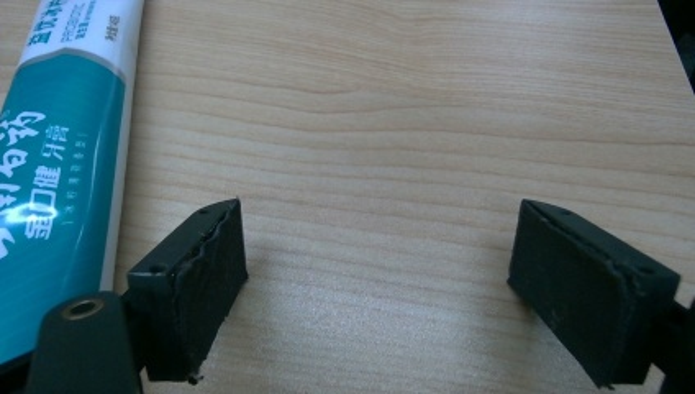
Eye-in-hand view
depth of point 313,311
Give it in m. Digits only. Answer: 0.099
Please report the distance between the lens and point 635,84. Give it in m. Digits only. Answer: 0.139
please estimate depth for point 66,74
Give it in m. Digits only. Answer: 0.115
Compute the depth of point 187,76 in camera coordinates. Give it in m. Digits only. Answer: 0.143
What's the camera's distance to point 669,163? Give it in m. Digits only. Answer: 0.122
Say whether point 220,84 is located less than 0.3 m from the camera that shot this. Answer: yes
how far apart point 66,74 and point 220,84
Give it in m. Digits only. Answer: 0.049
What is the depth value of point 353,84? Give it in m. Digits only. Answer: 0.140
